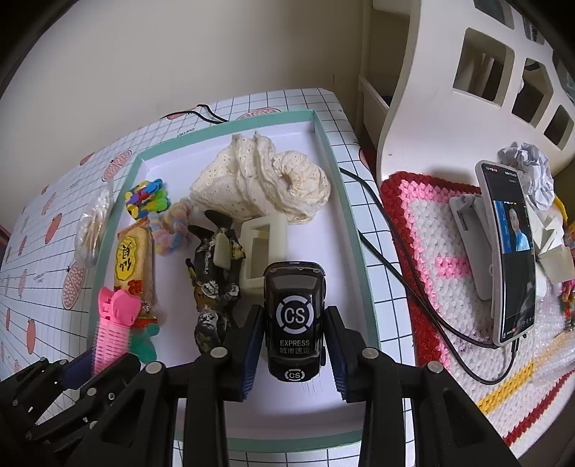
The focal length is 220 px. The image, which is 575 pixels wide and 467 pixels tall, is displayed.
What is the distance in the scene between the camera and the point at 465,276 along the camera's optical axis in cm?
16.4

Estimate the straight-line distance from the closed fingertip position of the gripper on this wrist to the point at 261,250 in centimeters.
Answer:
4.7

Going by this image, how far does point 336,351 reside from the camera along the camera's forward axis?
0.083 meters

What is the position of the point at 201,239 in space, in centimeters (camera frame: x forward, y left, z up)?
(16.9, 7.2, 1.1)

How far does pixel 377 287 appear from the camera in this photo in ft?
0.531

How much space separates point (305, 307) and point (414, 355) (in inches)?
4.37

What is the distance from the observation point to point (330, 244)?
0.572ft

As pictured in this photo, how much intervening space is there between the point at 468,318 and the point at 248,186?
0.220m

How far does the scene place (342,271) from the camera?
163 millimetres

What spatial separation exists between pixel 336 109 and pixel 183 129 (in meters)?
0.238

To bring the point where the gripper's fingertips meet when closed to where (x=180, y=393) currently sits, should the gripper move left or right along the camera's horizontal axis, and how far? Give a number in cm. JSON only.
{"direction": "left", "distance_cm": 4.2}

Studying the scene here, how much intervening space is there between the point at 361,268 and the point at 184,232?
0.134 meters

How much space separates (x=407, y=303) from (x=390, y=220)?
7.5 cm

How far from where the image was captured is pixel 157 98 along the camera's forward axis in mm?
317

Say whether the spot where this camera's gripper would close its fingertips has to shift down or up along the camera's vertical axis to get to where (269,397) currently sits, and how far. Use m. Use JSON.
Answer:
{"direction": "down", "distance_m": 0.064}

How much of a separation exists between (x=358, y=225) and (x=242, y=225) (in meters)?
0.097

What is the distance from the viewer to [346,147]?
23.0 cm

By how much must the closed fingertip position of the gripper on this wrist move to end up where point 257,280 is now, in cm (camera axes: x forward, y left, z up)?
(0.8, 2.2, 1.9)

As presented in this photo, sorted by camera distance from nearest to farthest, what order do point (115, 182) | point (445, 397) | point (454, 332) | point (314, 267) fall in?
1. point (445, 397)
2. point (314, 267)
3. point (454, 332)
4. point (115, 182)

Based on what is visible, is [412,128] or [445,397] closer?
[445,397]

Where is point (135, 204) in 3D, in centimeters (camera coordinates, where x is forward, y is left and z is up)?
(17.6, 15.4, 4.7)

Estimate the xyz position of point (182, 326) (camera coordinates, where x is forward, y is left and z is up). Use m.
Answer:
(0.152, 0.085, -0.058)

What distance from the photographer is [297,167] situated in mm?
178

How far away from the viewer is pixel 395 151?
0.609 feet

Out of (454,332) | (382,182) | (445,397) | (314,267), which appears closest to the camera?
(445,397)

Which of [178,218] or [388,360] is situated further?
[178,218]
